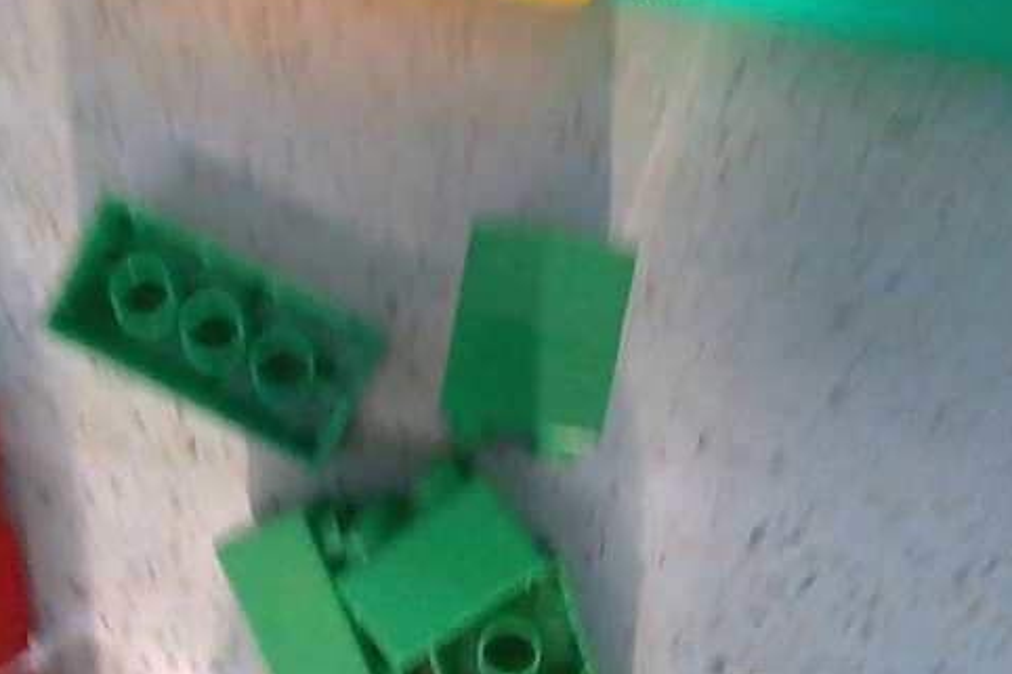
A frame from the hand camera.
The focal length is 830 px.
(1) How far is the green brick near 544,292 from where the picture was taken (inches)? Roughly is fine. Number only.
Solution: 6
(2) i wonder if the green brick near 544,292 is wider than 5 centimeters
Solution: nope
